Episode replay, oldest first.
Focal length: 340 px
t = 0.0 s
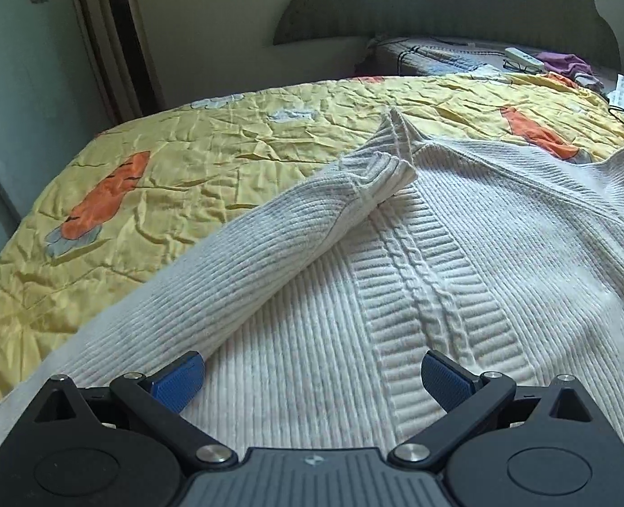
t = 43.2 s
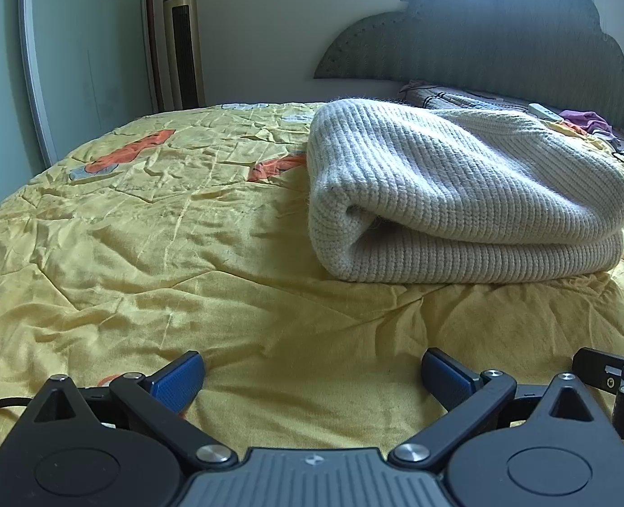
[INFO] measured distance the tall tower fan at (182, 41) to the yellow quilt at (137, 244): 121.2cm.
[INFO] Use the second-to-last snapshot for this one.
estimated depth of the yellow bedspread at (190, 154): 40.8cm.
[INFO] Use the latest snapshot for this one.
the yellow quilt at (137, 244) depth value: 22.5cm.
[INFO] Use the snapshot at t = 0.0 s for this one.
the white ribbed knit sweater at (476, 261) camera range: 22.1cm.
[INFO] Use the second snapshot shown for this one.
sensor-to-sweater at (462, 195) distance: 16.9cm.
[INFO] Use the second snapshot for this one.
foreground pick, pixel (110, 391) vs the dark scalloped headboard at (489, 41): Pixel (110, 391).
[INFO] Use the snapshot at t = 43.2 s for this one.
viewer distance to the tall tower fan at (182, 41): 104.6cm.
